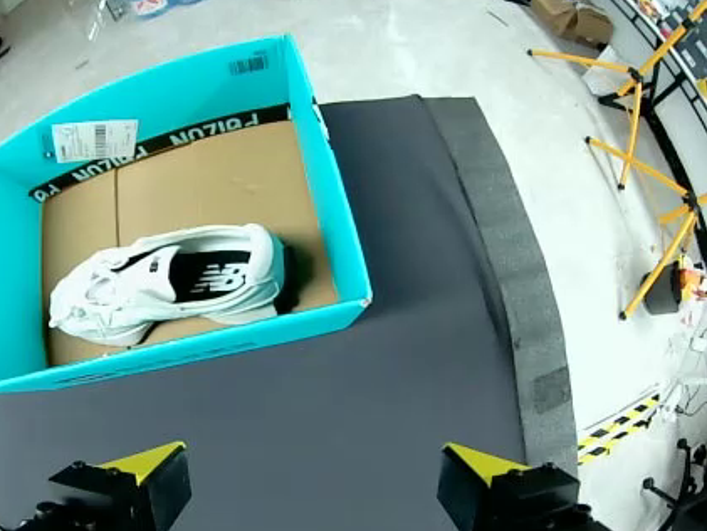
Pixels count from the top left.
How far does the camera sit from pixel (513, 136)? I'd estimate 1.484 metres.
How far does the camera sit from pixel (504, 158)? I'd estimate 0.473 metres.
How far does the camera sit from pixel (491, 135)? I'd estimate 0.483 metres.
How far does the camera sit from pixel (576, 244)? I'd estimate 1.365 metres.
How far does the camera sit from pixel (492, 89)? I'd estimate 1.565 metres.
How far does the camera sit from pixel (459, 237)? I'd estimate 0.426 metres.
